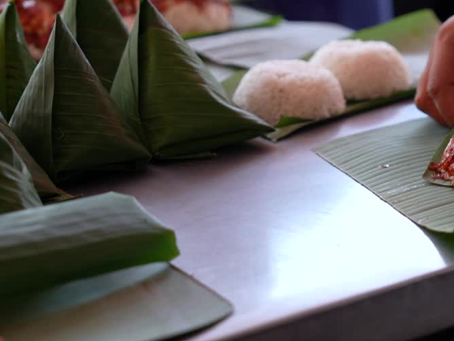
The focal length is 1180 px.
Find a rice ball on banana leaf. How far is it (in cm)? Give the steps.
Location: (290, 92)
Edges: (237, 88), (342, 94)
Span in the image = √((342 − 237)² + (94 − 88)²) = 105 px
Actual span ≈ 10.2 cm
Depth = focal length × actual span ÷ span in the image = 1180 × 10.2 ÷ 105 = 114.6 cm
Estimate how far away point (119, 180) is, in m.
0.991
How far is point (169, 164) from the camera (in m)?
1.019
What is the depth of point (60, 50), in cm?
99.0
